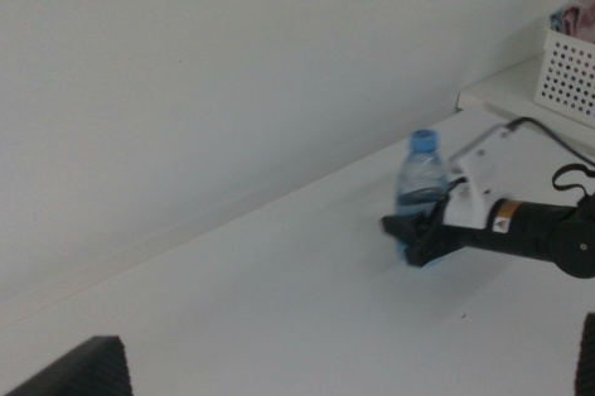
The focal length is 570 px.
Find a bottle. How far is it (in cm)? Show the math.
Position in the image: (421, 180)
Endpoints: (421, 130), (421, 211)
Span in the image = 211 - 130 = 81 px
Real span ~ 9.2 cm
Depth = focal length * real span / span in the image = 570 * 9.2 / 81 = 64.7 cm
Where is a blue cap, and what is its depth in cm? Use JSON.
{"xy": [424, 138], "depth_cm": 64.5}
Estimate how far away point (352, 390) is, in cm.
55.2
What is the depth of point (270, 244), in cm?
70.3
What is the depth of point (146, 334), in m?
0.593
